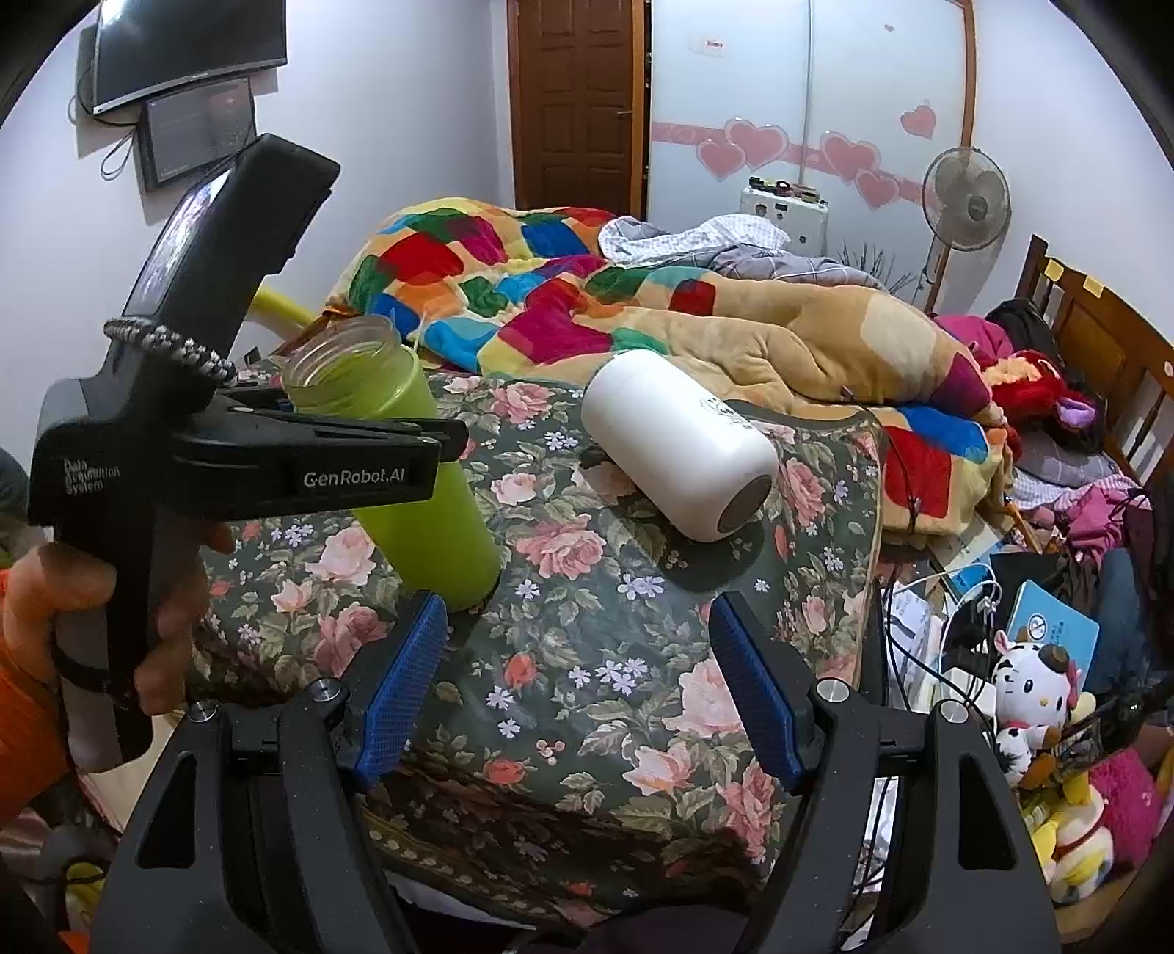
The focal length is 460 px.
For a robot that picked up the white cup at (679, 445), which way would it carry it to reach the green cup at (434, 514), left or right in the frame? left
If the fingers spread to 0.05 metres, is the white cup at (679, 445) narrow enough for them? no
If the floral cloth at (588, 646) marks the destination, how far should the green cup at (434, 514) travel left/right, up/down and forward/back as the camera sees it? In m, please. 0.077 metres to the right; 0.082 metres down; 0.047 metres forward
